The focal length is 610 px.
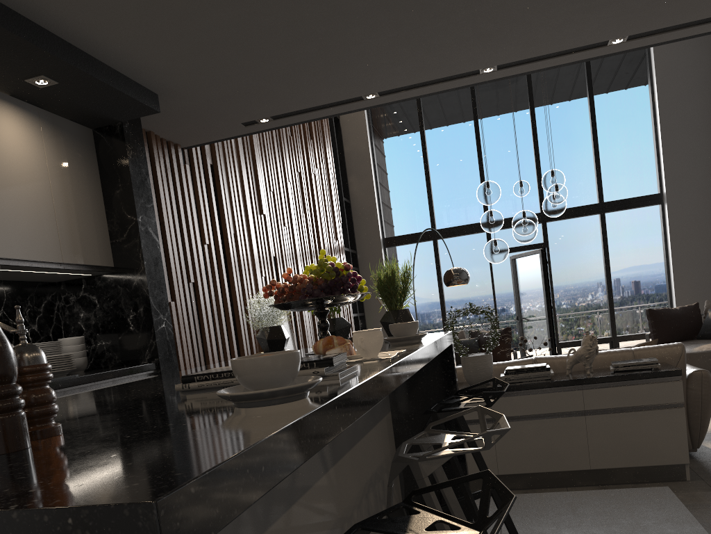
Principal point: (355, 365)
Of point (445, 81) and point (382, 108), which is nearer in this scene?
point (445, 81)

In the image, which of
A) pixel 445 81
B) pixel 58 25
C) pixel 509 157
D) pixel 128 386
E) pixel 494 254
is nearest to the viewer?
pixel 128 386

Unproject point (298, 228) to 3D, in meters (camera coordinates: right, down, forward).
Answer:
(-0.64, -1.53, 6.75)

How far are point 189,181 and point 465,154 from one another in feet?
21.1

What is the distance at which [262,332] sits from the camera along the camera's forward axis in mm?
2553

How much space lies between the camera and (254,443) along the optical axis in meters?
0.57

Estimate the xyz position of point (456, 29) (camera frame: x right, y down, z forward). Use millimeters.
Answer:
(516, -1715, 3102)

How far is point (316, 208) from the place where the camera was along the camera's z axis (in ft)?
24.4

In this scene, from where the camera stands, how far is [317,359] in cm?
111

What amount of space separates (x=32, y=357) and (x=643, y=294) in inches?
389

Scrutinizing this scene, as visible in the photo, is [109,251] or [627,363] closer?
[109,251]

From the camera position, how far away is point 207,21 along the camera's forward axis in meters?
2.71

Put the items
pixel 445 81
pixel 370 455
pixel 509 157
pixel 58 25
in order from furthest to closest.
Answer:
pixel 509 157, pixel 445 81, pixel 58 25, pixel 370 455

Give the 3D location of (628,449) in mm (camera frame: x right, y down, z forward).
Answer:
(1712, 522, 3807)

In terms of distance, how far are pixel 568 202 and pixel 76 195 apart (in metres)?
7.96

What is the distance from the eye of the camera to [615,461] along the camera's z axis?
384cm

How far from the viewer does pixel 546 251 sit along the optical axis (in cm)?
958

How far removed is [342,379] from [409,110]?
980cm

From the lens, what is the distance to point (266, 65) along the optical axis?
3227mm

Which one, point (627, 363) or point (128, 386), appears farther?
point (627, 363)

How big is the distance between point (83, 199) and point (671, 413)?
12.1 ft

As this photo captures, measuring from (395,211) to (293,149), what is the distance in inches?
140

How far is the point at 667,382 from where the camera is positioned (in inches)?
146
